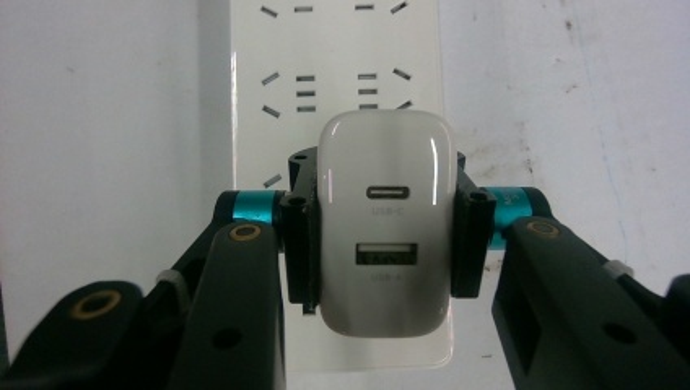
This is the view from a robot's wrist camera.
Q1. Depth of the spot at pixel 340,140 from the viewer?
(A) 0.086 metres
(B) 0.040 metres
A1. (A)

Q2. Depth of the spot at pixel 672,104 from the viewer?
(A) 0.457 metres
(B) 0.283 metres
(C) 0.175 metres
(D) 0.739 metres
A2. (C)

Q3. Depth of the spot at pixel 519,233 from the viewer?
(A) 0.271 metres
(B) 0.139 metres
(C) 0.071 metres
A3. (C)

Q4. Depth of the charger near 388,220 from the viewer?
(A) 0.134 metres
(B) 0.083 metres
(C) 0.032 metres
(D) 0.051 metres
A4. (B)

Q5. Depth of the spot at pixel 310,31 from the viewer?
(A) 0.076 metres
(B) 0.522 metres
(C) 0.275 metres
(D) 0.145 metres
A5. (D)

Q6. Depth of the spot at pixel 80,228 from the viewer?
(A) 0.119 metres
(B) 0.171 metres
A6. (B)

